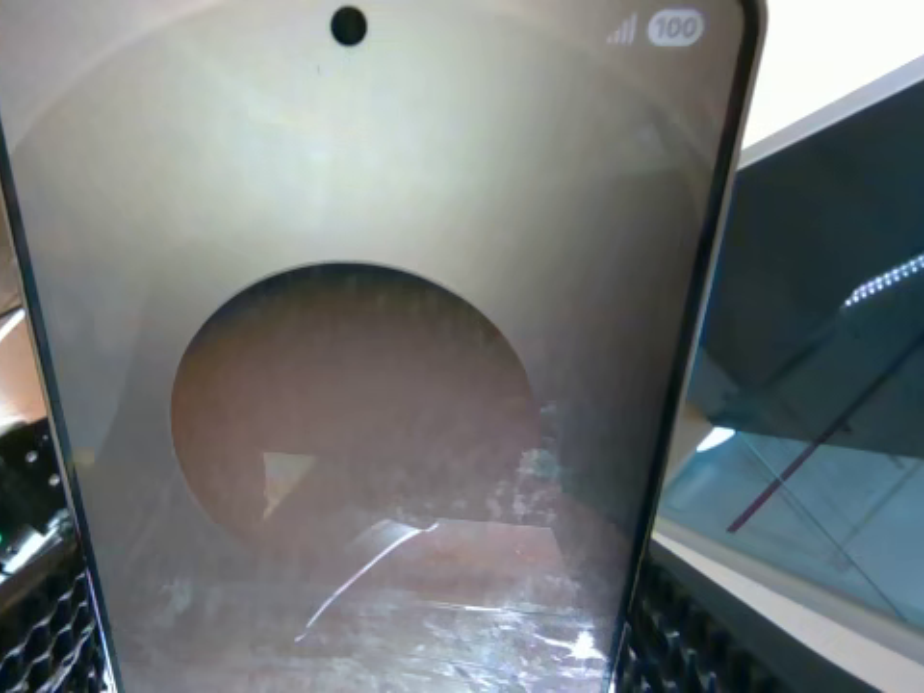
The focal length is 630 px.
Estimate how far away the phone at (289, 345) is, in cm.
8.3
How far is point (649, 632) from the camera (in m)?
0.093
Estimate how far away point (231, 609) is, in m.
0.099
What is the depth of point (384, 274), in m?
0.079
